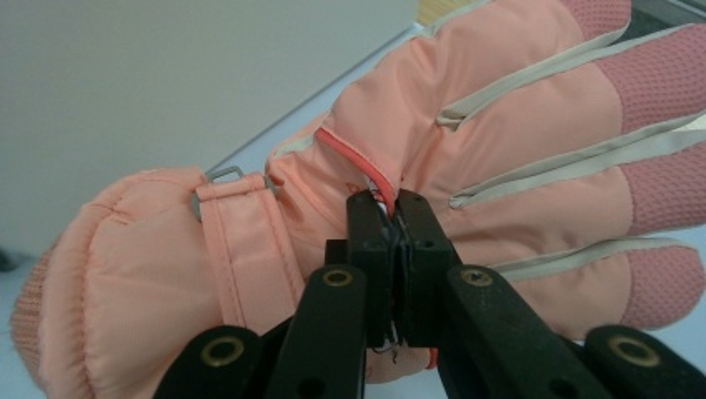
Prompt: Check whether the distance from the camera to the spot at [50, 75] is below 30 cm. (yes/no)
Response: Yes

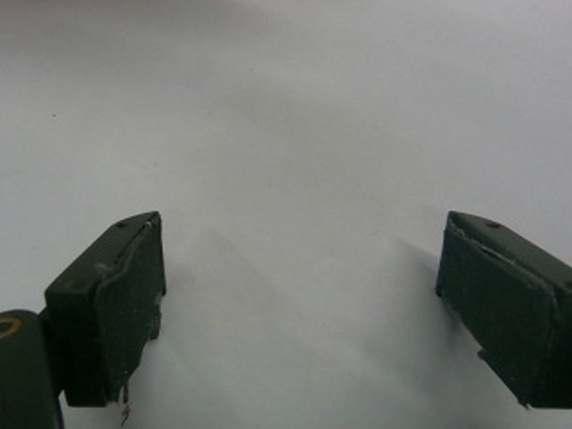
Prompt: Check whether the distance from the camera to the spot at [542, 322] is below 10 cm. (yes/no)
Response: Yes

